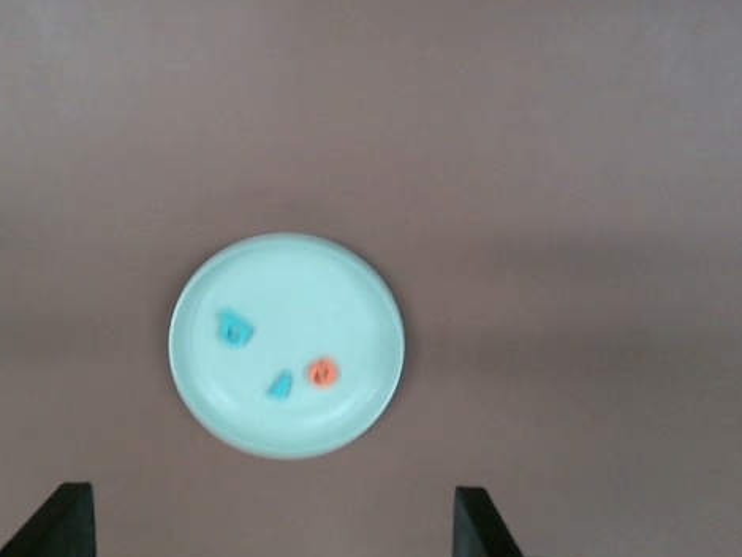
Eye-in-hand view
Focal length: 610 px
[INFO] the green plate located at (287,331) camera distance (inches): 21.1
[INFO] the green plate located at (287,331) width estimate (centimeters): 19.9
